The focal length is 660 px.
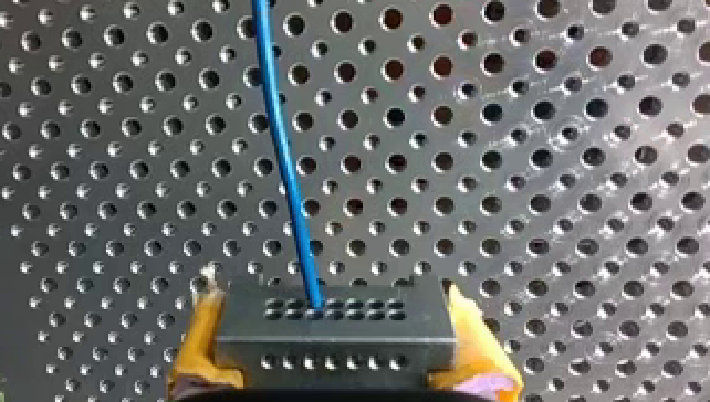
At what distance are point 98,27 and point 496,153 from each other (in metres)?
0.181

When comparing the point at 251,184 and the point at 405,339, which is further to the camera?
the point at 251,184

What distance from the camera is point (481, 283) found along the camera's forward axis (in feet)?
1.008

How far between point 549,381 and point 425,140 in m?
0.131

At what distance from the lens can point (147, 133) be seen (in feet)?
0.993

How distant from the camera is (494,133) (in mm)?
284

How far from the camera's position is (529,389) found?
1.059ft

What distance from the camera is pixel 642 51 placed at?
26.7 centimetres

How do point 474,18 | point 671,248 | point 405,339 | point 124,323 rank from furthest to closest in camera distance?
point 124,323, point 671,248, point 474,18, point 405,339

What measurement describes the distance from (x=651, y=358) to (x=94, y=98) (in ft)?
0.921

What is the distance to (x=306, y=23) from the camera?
278 millimetres

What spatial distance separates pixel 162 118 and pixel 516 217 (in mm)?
164

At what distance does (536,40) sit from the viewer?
27.0 centimetres

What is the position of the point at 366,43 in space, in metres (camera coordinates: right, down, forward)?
(0.004, -0.066, 0.281)

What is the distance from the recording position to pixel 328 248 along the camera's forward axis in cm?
31.1

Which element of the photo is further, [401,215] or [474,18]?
[401,215]

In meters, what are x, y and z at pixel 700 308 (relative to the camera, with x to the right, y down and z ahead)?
(0.152, 0.047, 0.300)

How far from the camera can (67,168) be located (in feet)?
1.037

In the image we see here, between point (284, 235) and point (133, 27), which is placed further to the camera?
point (284, 235)

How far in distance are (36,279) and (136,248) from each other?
2.37 inches

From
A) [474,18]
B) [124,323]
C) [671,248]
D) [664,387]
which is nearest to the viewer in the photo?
[474,18]

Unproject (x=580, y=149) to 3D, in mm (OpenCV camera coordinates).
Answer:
(93, -21, 282)

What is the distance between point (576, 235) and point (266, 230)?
0.139 meters
